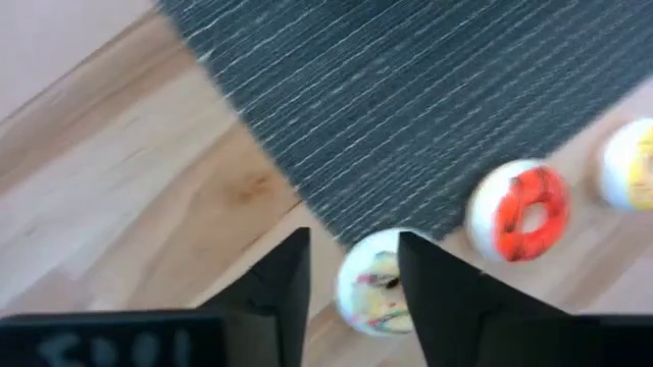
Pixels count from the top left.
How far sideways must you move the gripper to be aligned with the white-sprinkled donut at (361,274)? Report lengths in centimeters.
0.4 cm right
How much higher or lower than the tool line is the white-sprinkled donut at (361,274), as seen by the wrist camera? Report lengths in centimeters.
3.1 cm down
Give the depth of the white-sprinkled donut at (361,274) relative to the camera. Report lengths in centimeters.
14.7 cm
